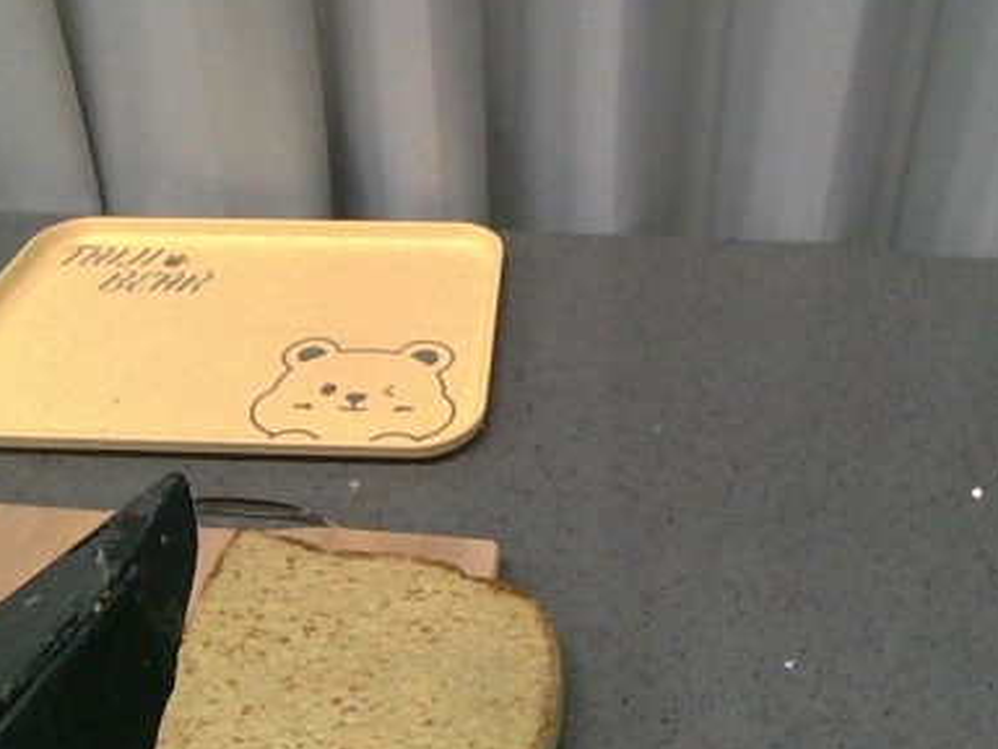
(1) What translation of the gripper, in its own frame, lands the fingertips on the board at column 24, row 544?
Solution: left 223 millimeters, then down 258 millimeters, then forward 251 millimeters
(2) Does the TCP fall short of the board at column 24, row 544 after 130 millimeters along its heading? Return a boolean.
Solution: true
